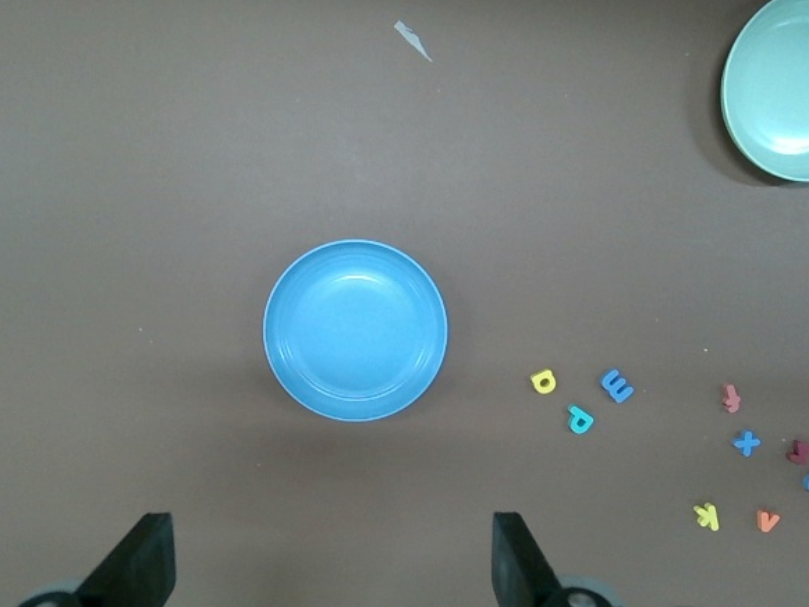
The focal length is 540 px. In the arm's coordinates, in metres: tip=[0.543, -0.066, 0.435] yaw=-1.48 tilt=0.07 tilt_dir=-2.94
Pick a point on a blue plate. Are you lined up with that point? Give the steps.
Blue plate: pixel (355, 330)
Spot straight below the gripper: (356, 315)
Gap right in the image ~ -0.002 m
Gap up in the image ~ -0.018 m
Image right, in the arm's axes = (cos(yaw), sin(yaw)) = (cos(-1.48), sin(-1.48)) = (0.091, -0.996)
Image up, in the arm's axes = (-sin(yaw), cos(yaw)) = (0.996, 0.091)
Move = gap right * image right + gap up * image up = -0.002 * (0.091, -0.996) + (-0.018) * (0.996, 0.091) = (-0.018, 0.000) m
Goal = tip + move = (0.543, -0.066) + (-0.018, 0.000) = (0.525, -0.066) m
Length of the move = sqrt((-0.018)**2 + 0.000**2) = 0.018 m
Lined up (within 0.02 m)? 0.018 < 0.02, so yes
